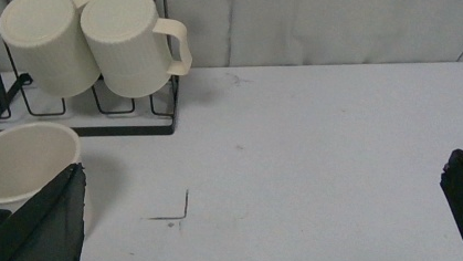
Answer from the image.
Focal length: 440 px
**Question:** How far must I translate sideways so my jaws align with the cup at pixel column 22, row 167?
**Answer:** Around 188 mm left.

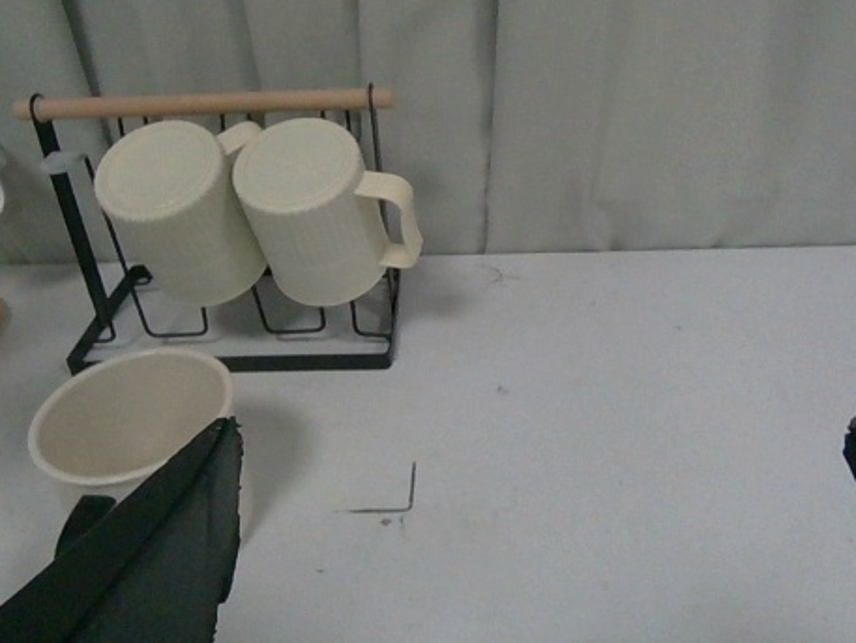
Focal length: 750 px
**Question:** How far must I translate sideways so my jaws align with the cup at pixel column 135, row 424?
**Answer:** Around 188 mm left.

